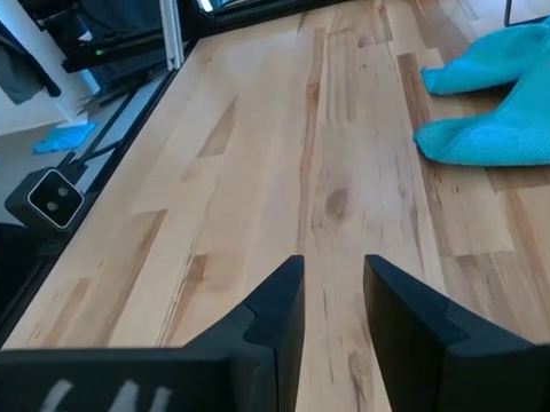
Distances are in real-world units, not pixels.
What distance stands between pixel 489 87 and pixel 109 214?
0.370 meters

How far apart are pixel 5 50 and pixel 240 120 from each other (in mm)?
2534

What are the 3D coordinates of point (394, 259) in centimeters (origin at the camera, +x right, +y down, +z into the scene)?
(7.6, 3.4, 23.2)

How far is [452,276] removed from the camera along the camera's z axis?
0.696ft

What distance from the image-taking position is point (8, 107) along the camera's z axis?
2.716 m

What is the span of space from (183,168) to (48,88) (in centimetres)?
268.2

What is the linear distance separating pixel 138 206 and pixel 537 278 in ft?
1.059

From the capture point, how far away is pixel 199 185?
0.354 m

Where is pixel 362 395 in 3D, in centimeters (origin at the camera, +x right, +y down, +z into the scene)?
(4.4, 9.6, 18.5)

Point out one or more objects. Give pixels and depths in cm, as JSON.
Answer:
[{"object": "light blue cloth", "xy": [549, 92], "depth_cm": 25.4}]

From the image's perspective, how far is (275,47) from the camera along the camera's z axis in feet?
1.740

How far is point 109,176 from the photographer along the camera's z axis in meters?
0.419

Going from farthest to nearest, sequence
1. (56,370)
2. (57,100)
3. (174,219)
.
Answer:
1. (57,100)
2. (174,219)
3. (56,370)

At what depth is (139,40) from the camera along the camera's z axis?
0.697 meters

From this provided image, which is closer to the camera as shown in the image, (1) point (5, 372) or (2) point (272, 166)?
(1) point (5, 372)

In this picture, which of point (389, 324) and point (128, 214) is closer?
point (389, 324)

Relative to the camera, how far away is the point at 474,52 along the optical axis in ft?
1.068

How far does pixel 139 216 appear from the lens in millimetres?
349
